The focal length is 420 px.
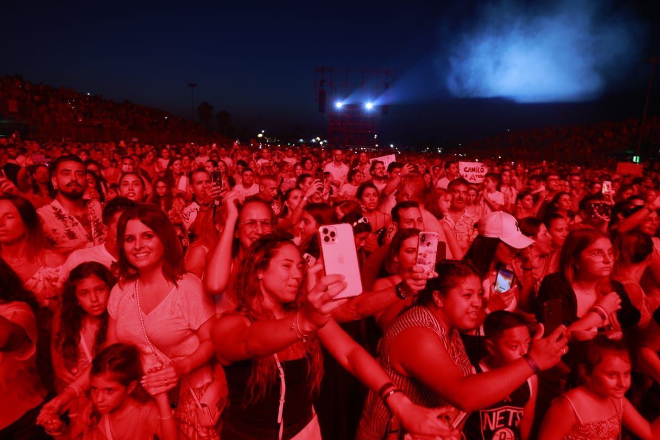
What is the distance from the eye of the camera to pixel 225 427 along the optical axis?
7.03ft

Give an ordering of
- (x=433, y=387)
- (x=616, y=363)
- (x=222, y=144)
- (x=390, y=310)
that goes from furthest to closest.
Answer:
1. (x=222, y=144)
2. (x=390, y=310)
3. (x=616, y=363)
4. (x=433, y=387)

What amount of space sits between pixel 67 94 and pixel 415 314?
3299 centimetres

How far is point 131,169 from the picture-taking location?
9102 millimetres

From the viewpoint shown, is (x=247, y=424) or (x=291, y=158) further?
(x=291, y=158)

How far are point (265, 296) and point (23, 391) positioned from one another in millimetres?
1715

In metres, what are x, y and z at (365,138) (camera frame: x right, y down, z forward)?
(3.33, -7.63, 39.06)

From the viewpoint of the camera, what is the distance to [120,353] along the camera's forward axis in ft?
8.20

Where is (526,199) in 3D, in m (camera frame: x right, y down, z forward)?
(3.28, -0.35, 6.88)

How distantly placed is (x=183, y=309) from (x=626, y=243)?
148 inches

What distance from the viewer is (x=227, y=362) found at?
199cm

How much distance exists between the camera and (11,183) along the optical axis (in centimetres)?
428

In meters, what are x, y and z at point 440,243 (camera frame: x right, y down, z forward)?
(1.20, 0.25, 4.52)

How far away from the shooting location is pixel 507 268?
3338mm

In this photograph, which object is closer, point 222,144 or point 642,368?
point 642,368

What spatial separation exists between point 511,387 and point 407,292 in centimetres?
83

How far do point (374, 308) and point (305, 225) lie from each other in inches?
63.9

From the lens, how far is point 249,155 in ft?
55.2

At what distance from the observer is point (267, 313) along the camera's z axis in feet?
7.01

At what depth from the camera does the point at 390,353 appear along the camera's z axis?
219cm

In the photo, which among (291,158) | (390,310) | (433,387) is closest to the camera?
(433,387)

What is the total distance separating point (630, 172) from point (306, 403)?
12848 millimetres
